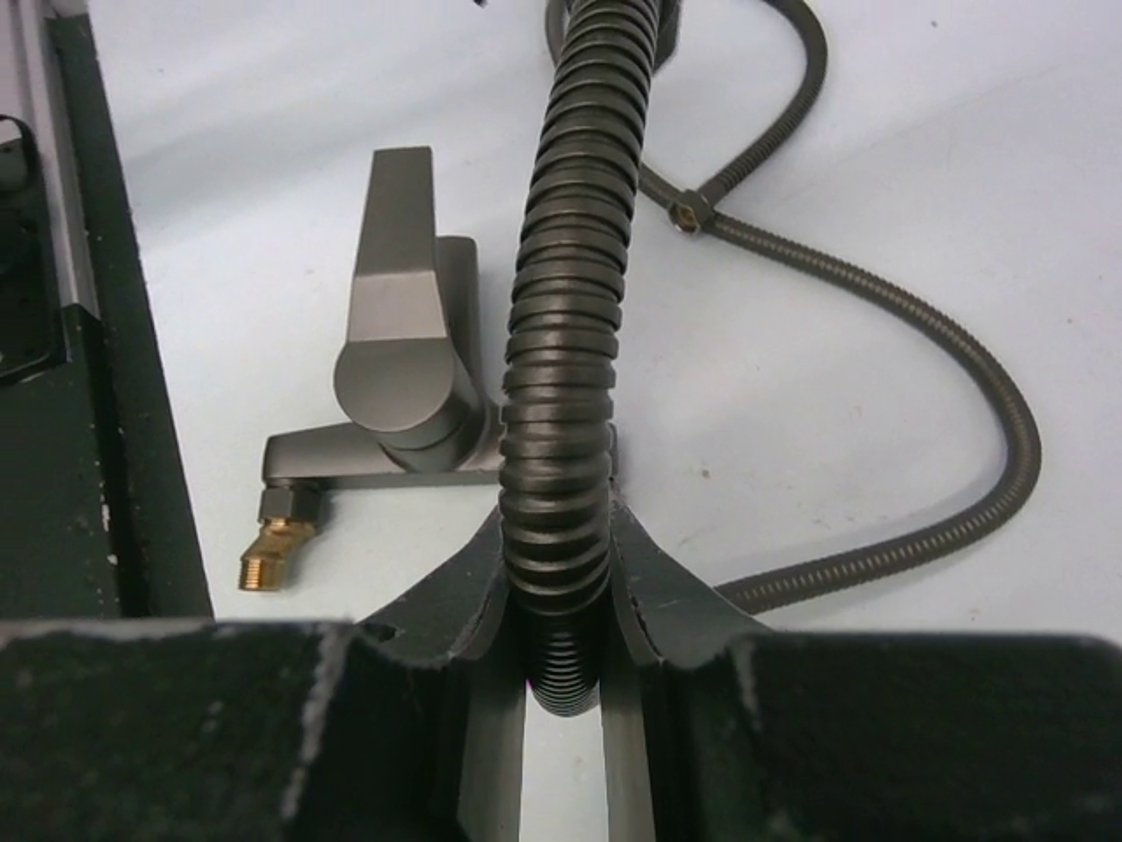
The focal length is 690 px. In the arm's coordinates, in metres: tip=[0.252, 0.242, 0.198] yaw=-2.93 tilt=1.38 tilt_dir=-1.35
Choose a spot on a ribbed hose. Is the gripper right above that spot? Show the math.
Ribbed hose: at (554, 474)
Where the gripper would land: (563, 503)
Offset right in the picture ≈ 0.003 m
Offset up in the picture ≈ -0.020 m (as if seen from straight overhead; perspective puts the point's pixel above the landing spot)
Picture right, in the arm's axes = (cos(yaw), sin(yaw)) = (cos(-2.93), sin(-2.93)) = (-0.978, -0.210)
Picture up, in the arm's axes = (-sin(yaw), cos(yaw)) = (0.210, -0.978)
Move = offset right × picture right + offset up × picture up = 0.003 × (-0.978, -0.210) + (-0.020) × (0.210, -0.978) = (-0.007, 0.019) m
Target = tip + move = (0.252, 0.242) + (-0.007, 0.019) = (0.245, 0.261) m
Distance to move = √((-0.007)² + 0.019²) = 0.02025 m
Lined up (within 0.02 m)? 0.02025 ≥ 0.02, so no
